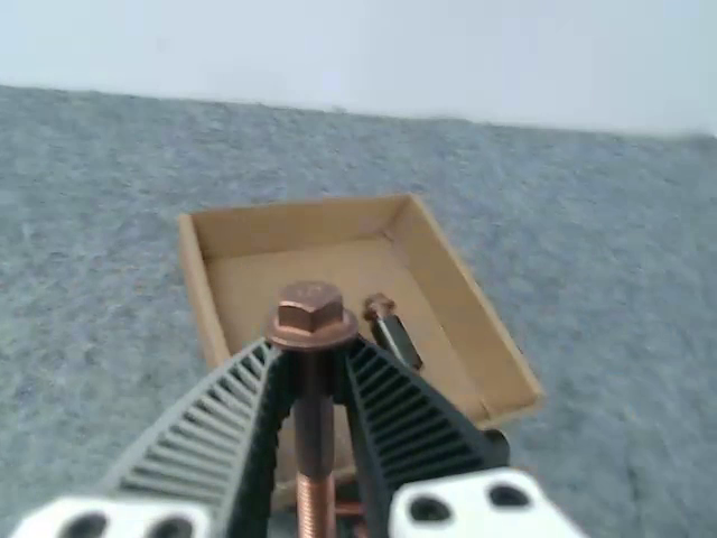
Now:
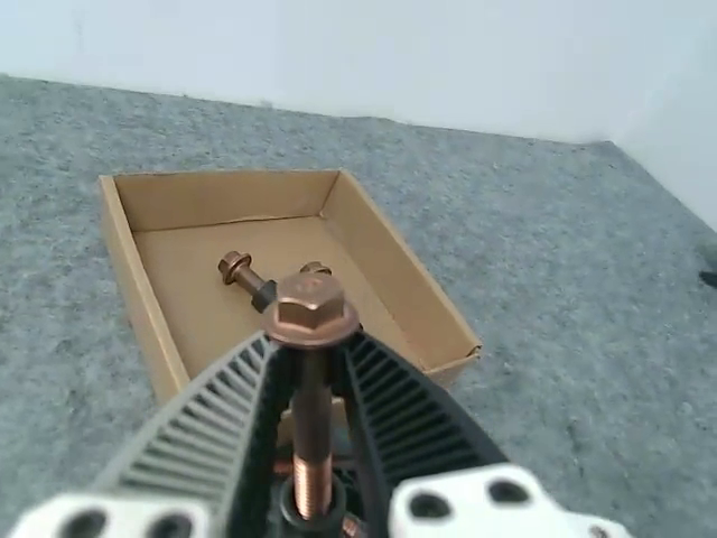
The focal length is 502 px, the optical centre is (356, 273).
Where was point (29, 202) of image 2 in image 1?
[116, 229]
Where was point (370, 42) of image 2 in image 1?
[448, 41]
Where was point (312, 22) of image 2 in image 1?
[388, 25]
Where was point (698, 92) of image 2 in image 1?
out of view
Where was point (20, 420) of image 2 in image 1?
[106, 453]
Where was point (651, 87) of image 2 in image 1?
out of view
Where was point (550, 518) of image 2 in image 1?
on the gripper
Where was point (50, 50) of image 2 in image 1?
[134, 63]
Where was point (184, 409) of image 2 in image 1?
on the gripper
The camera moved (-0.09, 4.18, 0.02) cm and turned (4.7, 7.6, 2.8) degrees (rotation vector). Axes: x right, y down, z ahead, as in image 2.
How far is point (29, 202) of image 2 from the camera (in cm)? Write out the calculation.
Match in image 1: (116, 229)
Lens distortion: small
With the camera's turn undone = (116, 229) rotated by (-4.7, -7.6, -2.8) degrees = (28, 283)
Parallax in y = 283 − 202 = 81 px
Pixels from centre = 283 − 273 = 10 px
Depth = (focal length × move down − pixels from centre × move ahead) ÷ parallax = (502 × 4.18 − 10 × 0.02) ÷ 81 = (2098.36 − 0.2) ÷ 81 = 2098.16 ÷ 81 = 25.9 cm
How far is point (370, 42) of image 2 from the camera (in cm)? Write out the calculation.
Match in image 1: (448, 41)
Lens distortion: small
With the camera's turn undone = (448, 41) rotated by (-4.7, -7.6, -2.8) degrees = (369, 90)
Parallax in y = 90 − 42 = 48 px
Pixels from centre = 90 − 273 = -183 px
Depth = (focal length × move down − pixels from centre × move ahead) ÷ parallax = (502 × 4.18 − (-183) × 0.02) ÷ 48 = (2098.36 − (-3.66)) ÷ 48 = 2102.02 ÷ 48 = 43.8 cm
